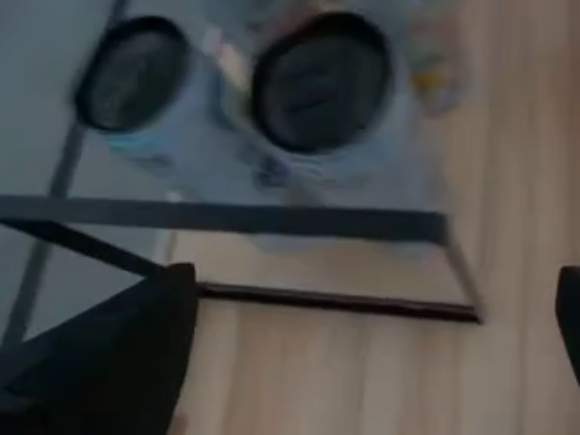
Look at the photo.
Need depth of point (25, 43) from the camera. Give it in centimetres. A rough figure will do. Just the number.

187

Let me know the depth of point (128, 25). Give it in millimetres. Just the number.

236

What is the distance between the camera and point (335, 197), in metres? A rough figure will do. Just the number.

0.22

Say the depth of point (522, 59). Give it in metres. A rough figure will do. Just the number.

0.38

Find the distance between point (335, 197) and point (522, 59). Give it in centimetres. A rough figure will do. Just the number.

24

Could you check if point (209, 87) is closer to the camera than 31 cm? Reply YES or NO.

YES

